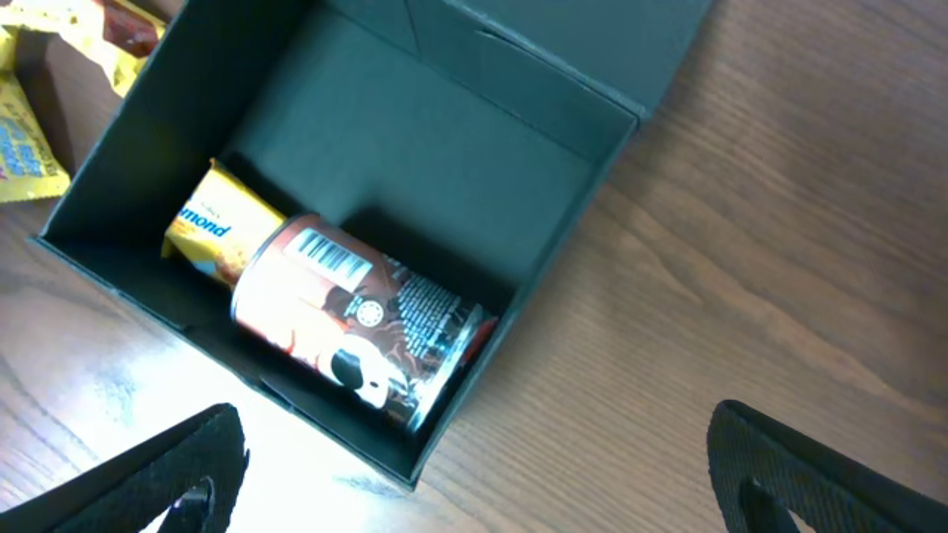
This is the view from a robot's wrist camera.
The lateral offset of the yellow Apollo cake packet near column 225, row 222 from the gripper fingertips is 0.129 m left.
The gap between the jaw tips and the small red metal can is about 0.123 m.
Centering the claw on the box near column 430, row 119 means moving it 0.024 m left and 0.032 m up.
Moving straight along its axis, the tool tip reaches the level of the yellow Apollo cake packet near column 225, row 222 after 0.165 m.
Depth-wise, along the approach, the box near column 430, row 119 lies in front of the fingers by 0.216 m.
